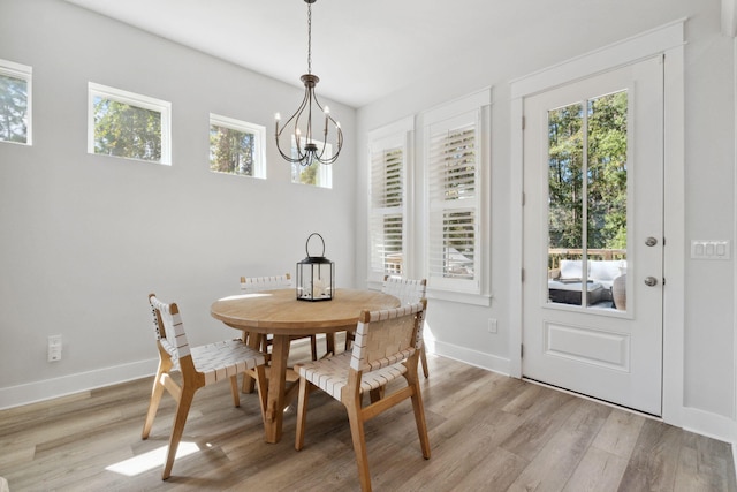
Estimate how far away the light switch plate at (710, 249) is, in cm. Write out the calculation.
Endpoints: (690, 250), (730, 250)
Real size ≈ 23.2 cm
Size in pixels = 730 - 690 = 40 px
Focal length ≈ 330 px
Depth = focal length · real size / size in pixels = 330 · 23.2 / 40 = 191.4 cm
